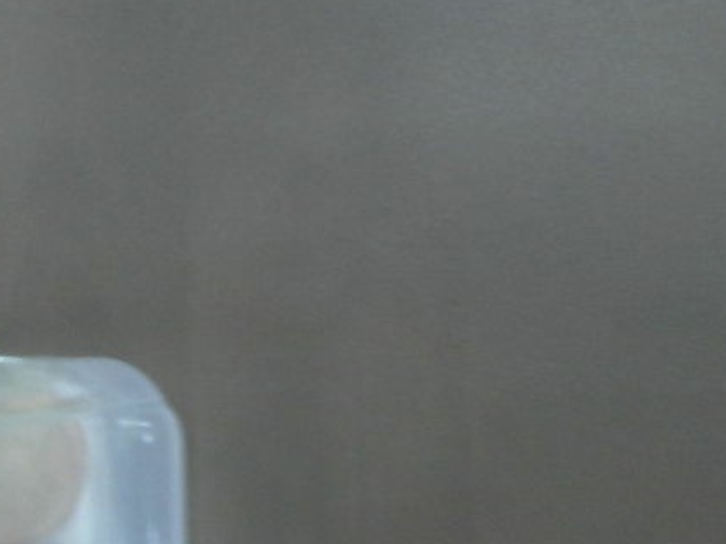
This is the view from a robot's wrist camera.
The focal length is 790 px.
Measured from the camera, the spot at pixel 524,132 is 24.7 centimeters away.
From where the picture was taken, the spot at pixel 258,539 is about 24.3 centimeters away.
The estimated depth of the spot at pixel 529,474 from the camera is 23.7 centimeters.
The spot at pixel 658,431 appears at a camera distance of 23.5 centimeters.
